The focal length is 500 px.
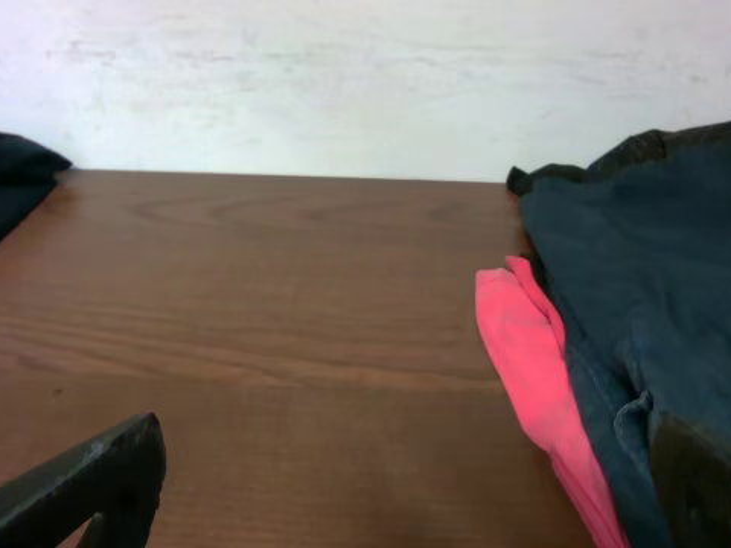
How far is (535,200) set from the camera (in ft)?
1.627

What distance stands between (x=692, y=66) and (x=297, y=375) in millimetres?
511

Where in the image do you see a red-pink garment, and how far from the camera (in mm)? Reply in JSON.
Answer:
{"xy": [538, 382], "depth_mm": 316}

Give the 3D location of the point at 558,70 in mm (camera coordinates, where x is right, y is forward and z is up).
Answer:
(209, 517, 220)

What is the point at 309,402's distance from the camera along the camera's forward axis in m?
0.323

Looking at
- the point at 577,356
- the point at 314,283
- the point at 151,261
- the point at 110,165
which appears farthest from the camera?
the point at 110,165

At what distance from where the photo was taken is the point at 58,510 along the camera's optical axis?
0.234ft

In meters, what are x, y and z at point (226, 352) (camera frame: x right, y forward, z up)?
(-0.100, 0.366, -0.057)

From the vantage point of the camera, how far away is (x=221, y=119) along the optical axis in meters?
0.604

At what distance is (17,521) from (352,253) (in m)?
0.413

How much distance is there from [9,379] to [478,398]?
31.7 cm

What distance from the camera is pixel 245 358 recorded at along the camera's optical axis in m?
0.359

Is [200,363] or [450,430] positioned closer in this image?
[450,430]

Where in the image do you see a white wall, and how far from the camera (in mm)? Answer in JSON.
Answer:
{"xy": [379, 76], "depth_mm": 550}

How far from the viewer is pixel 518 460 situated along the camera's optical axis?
279 millimetres

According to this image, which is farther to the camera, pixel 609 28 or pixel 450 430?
pixel 609 28

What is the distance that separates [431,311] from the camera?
15.59 inches

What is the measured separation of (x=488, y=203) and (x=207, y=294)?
0.315 meters

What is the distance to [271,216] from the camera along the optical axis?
54.1 cm
